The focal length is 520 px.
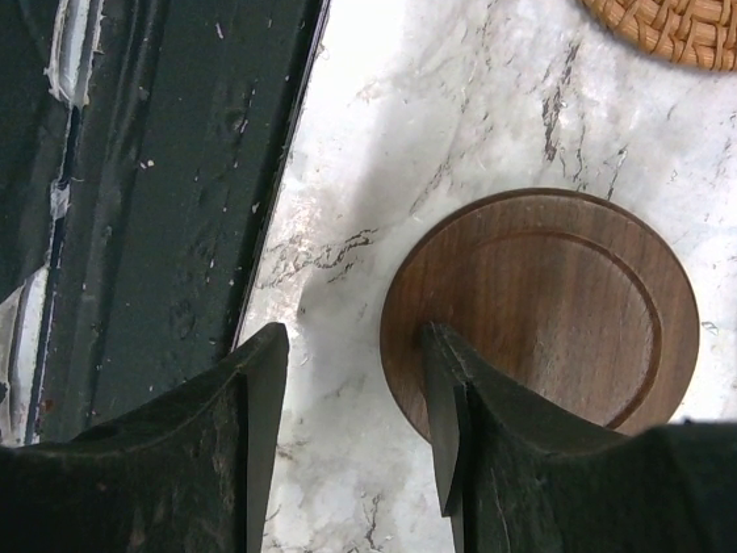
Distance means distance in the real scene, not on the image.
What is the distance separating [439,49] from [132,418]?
0.379ft

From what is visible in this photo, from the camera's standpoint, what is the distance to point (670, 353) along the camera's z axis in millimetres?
144

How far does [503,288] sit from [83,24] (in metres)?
0.142

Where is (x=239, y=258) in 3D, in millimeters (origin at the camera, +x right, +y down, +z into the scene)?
(-40, -6, 163)

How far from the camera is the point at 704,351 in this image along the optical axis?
0.148 meters

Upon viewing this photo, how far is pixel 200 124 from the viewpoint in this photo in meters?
0.153

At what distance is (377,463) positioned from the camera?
173 mm

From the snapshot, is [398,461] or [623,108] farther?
[398,461]

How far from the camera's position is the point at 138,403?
0.589ft

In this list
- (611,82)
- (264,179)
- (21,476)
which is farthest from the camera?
(264,179)

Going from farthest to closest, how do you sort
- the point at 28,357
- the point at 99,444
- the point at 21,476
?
the point at 28,357 → the point at 99,444 → the point at 21,476

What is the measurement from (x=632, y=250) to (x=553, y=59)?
0.055m

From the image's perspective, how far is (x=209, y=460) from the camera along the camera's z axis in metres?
0.075

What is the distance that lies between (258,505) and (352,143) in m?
0.096

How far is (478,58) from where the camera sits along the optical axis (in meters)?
0.137

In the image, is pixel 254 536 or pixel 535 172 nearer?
pixel 254 536

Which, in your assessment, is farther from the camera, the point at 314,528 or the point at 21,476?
the point at 314,528

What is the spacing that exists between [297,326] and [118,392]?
7.0 centimetres

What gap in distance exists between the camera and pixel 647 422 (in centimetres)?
14.9

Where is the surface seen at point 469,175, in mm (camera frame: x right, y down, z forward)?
(29, -29, 145)

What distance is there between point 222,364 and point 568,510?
7.6 cm

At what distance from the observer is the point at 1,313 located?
17.6cm

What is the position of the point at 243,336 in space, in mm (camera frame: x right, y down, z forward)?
(-40, 19, 168)
